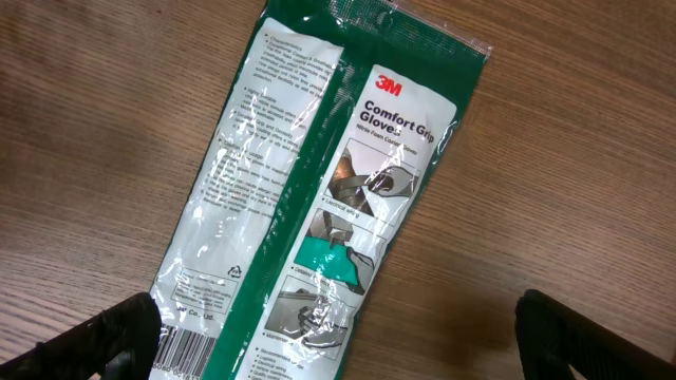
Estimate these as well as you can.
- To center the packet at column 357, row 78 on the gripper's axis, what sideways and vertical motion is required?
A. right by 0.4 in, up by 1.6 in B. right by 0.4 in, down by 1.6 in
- A
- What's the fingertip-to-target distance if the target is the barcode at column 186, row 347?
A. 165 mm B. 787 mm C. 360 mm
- A
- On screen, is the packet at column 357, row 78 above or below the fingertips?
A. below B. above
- B
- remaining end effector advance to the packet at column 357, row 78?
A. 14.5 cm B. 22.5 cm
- A
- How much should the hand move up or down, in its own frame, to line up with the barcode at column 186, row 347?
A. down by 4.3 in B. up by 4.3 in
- A
